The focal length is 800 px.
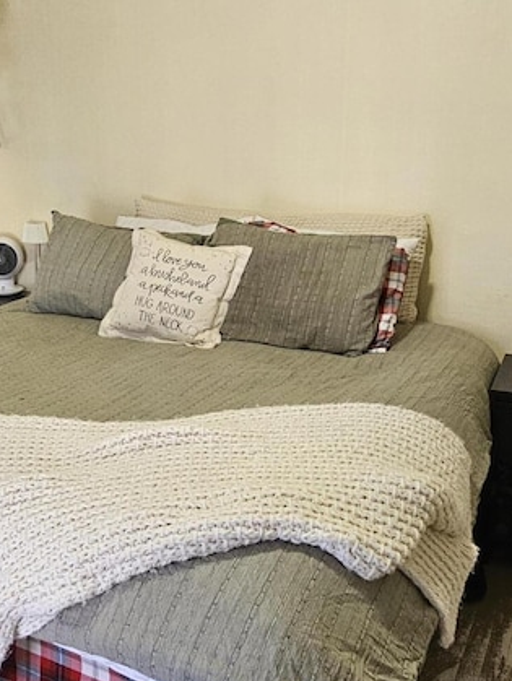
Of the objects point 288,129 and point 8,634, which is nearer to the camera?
point 8,634

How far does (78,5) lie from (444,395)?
2.28 metres

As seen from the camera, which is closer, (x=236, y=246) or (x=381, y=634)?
(x=381, y=634)

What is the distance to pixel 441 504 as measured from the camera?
161 centimetres

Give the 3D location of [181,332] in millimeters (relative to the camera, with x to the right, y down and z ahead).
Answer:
(-244, -24, 2586)

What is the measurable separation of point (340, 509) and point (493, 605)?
1.26 metres

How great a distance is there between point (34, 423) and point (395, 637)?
900mm

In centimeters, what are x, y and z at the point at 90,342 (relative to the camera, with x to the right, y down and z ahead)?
(-54, 1, 257)

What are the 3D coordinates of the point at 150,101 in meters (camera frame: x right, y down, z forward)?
(-0.44, -0.97, 3.30)

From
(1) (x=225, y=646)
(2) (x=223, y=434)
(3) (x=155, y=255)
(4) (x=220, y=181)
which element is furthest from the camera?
(4) (x=220, y=181)

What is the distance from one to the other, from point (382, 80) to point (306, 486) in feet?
6.23

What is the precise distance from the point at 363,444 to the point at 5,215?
262 cm

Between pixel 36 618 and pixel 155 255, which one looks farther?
pixel 155 255

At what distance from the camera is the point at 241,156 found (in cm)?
320

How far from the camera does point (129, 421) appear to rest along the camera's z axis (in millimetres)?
1866

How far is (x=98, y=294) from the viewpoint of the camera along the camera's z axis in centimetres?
280

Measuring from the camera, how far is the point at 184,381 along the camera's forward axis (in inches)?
86.6

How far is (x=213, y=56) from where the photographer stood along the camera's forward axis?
3154 mm

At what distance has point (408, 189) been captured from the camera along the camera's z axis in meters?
2.96

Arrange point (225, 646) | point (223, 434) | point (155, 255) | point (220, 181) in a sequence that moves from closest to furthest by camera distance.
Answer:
point (225, 646), point (223, 434), point (155, 255), point (220, 181)

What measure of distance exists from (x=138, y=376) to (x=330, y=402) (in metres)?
0.56

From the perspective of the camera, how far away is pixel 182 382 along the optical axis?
2.18m

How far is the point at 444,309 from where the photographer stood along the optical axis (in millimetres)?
3008
